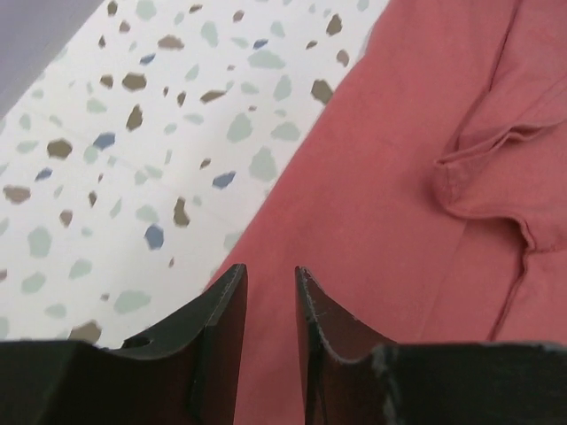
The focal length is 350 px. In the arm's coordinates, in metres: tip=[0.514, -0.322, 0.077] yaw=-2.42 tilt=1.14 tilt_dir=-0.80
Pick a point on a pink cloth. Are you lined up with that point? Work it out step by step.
Pink cloth: at (485, 141)
Spot straight below the gripper: (283, 285)
Offset right in the image ≈ 0.115 m
Offset up in the image ≈ 0.076 m
Image right, in the arm's axes = (cos(yaw), sin(yaw)) = (cos(-2.42), sin(-2.42)) = (-0.751, -0.661)
Image up, in the arm's axes = (-sin(yaw), cos(yaw)) = (0.661, -0.751)
Move = offset right × image right + offset up × image up = 0.115 × (-0.751, -0.661) + 0.076 × (0.661, -0.751) = (-0.036, -0.133) m
Target = tip + move = (0.514, -0.322) + (-0.036, -0.133) = (0.478, -0.455) m
Distance to move = √((-0.036)² + (-0.133)²) = 0.138 m
Lined up (within 0.02 m)? 0.138 ≥ 0.02, so no
